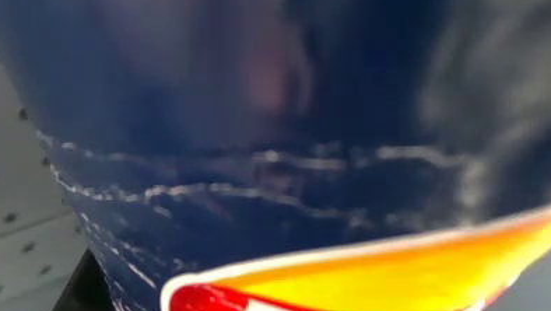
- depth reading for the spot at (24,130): 15cm
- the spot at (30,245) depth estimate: 19cm
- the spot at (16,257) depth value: 19cm
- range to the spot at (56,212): 18cm
